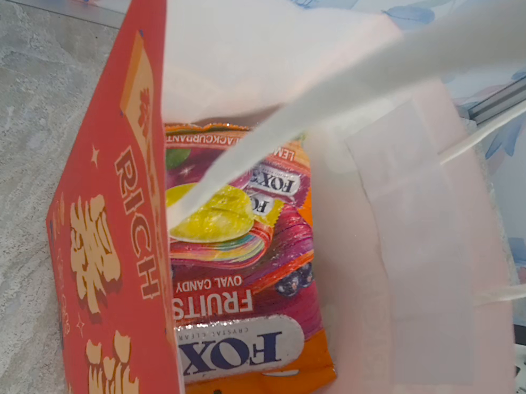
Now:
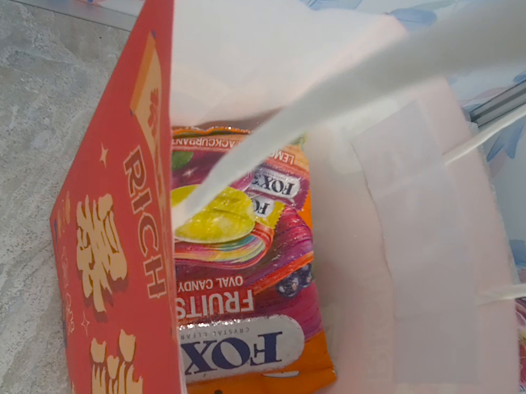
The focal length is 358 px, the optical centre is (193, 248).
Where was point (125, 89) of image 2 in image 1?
[115, 91]
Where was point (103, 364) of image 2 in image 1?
[99, 365]
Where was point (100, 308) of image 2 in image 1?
[94, 310]
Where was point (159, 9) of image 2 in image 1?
[147, 10]
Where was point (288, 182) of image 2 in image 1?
[288, 180]
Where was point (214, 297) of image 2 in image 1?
[213, 297]
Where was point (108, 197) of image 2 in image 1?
[99, 198]
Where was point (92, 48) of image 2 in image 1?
[87, 47]
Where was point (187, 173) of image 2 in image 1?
[184, 171]
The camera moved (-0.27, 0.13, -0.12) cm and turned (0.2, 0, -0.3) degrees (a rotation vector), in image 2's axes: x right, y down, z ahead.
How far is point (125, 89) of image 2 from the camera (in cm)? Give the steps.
Same point in image 1: (115, 91)
Lens distortion: small, but non-square pixels can throw off triangulation
Depth by eye: about 11.7 cm
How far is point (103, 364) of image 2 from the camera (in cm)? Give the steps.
Same point in image 1: (99, 365)
Lens distortion: small, but non-square pixels can throw off triangulation
Depth by eye: about 16.7 cm
